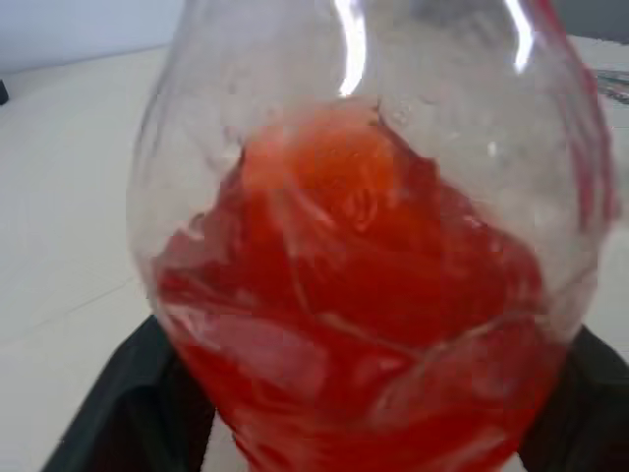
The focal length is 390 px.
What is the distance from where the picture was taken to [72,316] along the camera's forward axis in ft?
0.528

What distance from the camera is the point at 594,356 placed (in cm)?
6.9

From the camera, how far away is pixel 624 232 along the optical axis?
0.565 feet

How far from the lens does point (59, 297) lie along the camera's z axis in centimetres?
16.9

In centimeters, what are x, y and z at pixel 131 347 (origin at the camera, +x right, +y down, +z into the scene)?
(-3.2, 1.9, 6.7)

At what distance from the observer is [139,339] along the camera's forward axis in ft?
0.225

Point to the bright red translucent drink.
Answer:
(365, 324)

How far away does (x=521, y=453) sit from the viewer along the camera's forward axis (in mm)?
75

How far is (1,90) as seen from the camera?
1.170 feet

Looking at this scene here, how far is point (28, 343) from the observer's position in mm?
151
